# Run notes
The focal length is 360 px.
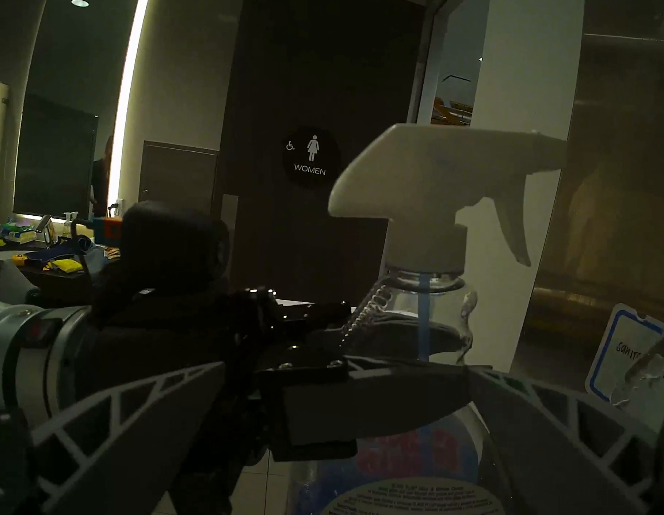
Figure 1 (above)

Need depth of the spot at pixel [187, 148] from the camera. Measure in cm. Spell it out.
one hundred ninety-one centimetres
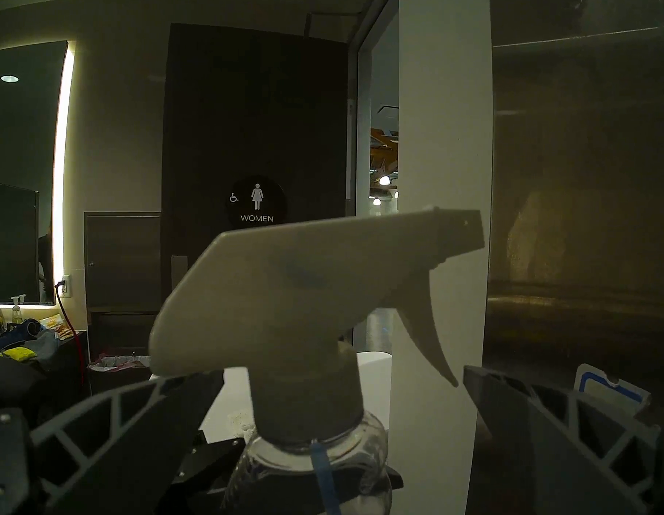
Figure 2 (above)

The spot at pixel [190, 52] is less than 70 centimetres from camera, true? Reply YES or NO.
NO
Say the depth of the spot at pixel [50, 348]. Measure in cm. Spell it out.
one hundred forty-one centimetres
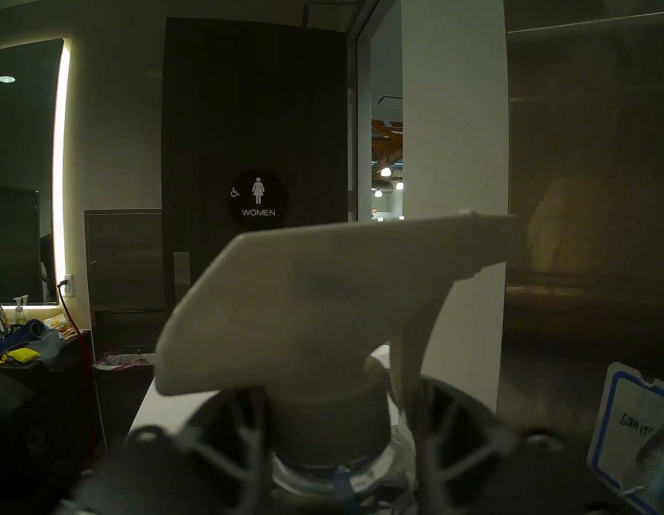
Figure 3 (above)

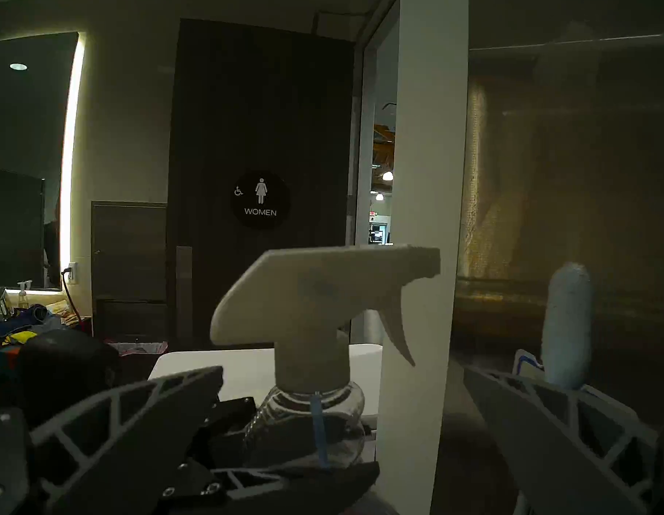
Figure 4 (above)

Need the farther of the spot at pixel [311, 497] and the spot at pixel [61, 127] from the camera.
the spot at pixel [61, 127]
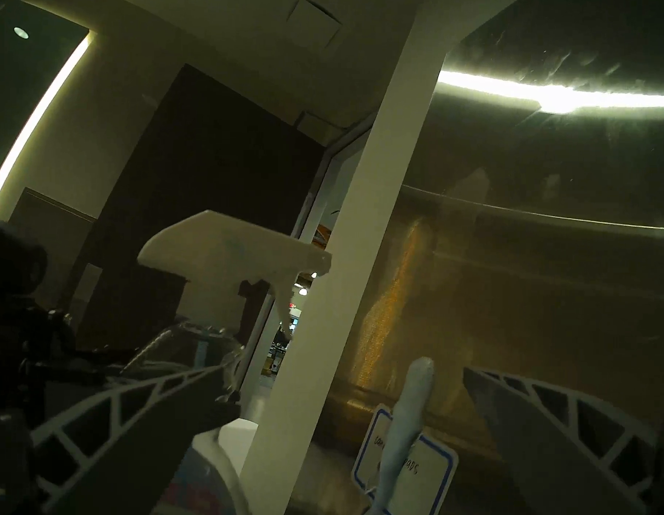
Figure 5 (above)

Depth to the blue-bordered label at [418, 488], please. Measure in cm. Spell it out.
eighteen centimetres
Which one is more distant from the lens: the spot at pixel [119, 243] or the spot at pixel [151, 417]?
the spot at pixel [119, 243]
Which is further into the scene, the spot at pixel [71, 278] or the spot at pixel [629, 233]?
the spot at pixel [71, 278]
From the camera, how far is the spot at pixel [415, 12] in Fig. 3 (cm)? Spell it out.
forty-five centimetres
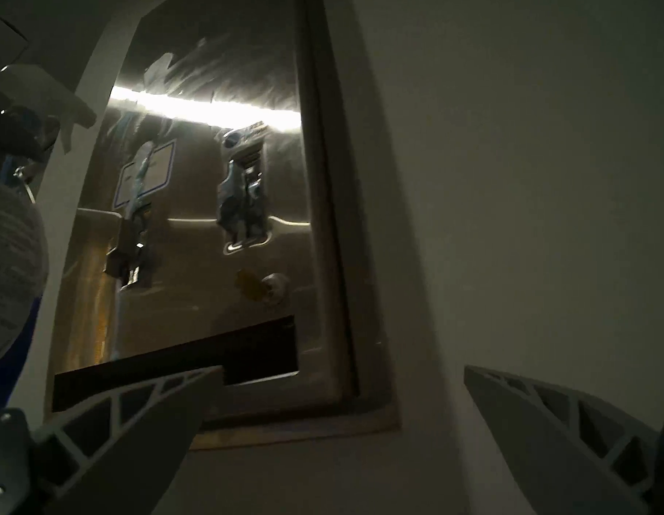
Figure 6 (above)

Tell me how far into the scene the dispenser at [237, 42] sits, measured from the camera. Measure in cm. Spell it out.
thirty-eight centimetres
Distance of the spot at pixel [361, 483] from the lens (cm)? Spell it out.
twenty-one centimetres
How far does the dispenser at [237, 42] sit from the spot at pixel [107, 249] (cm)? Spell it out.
twenty-six centimetres
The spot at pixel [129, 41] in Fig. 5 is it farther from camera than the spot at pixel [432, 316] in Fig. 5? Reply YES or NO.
YES
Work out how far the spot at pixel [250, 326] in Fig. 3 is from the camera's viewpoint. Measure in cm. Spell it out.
nine centimetres
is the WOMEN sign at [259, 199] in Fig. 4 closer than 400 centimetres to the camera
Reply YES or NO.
YES
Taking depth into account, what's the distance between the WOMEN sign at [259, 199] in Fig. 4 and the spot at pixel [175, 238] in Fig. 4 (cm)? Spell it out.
forty-six centimetres
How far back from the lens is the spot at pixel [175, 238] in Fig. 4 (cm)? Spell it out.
one hundred seventy-five centimetres
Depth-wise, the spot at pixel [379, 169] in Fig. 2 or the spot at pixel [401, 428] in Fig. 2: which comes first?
the spot at pixel [401, 428] in Fig. 2
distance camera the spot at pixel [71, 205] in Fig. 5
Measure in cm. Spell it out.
one hundred seventy-three centimetres
